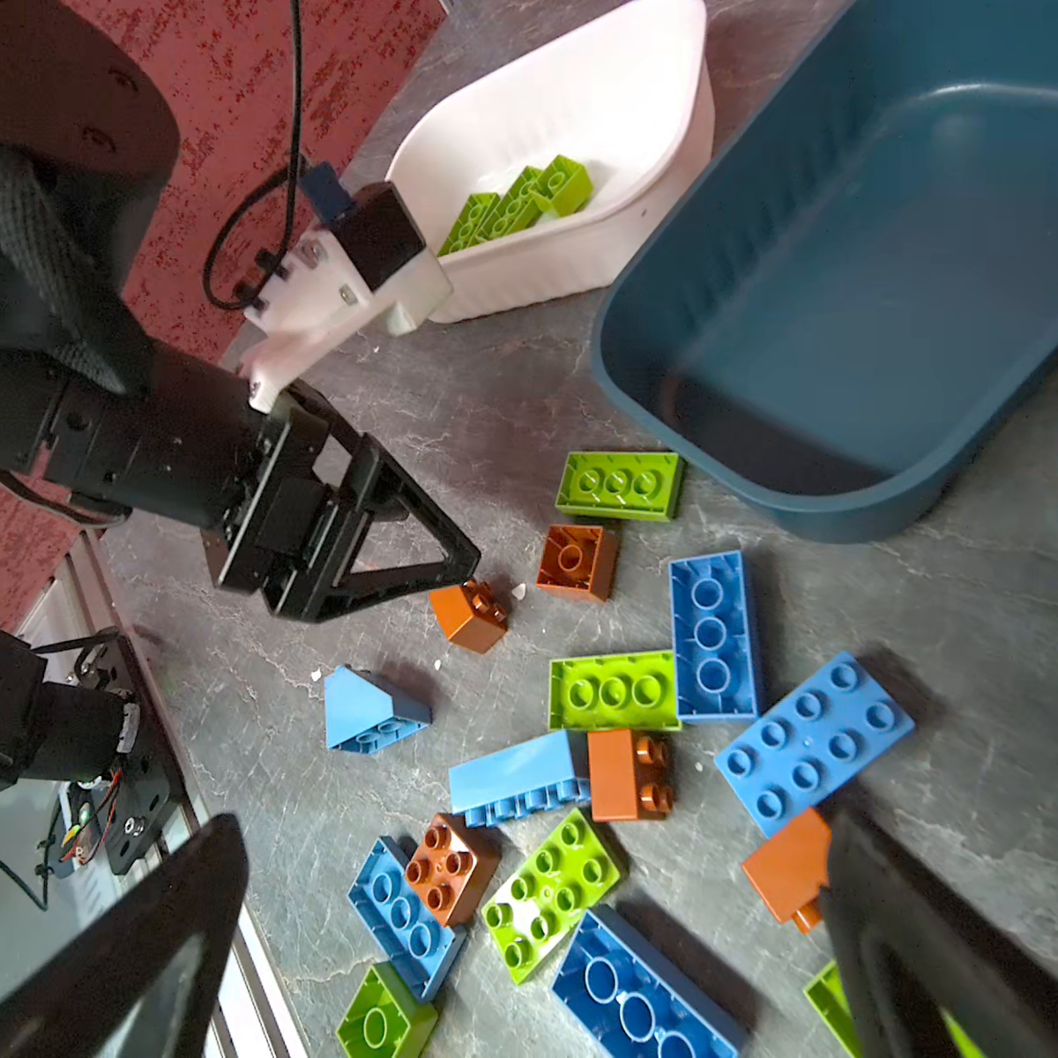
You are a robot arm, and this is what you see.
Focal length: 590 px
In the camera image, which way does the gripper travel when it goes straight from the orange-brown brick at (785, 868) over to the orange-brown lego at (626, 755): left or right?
Left.
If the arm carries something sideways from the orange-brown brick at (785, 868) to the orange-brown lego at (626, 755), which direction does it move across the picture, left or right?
Left.
